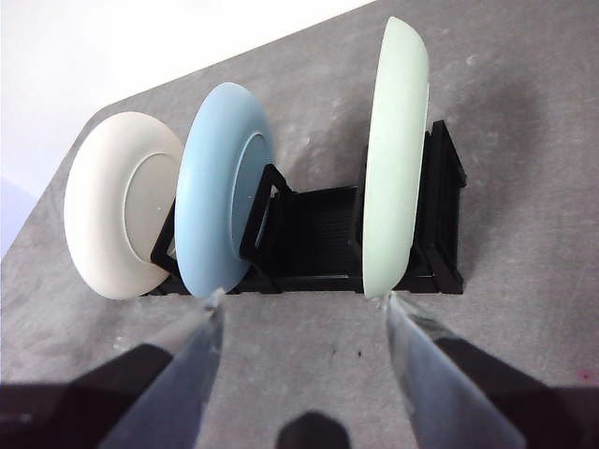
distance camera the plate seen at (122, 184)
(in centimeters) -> Depth: 40.8 centimeters.
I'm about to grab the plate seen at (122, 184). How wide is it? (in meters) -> Somewhere near 0.105 meters.
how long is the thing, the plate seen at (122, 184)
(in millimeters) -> It's about 188 millimeters long.
